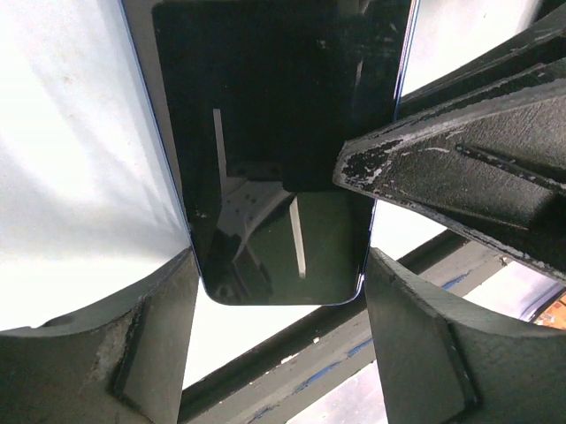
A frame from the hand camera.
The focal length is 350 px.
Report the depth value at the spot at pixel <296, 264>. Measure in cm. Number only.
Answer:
14.4
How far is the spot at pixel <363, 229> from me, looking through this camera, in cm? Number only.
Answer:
13.3
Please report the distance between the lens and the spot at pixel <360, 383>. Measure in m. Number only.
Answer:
0.396
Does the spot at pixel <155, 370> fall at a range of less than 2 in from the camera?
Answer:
nope
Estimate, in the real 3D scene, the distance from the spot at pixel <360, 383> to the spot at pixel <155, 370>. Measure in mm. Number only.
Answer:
360
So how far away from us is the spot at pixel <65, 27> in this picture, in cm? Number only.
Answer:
8.5
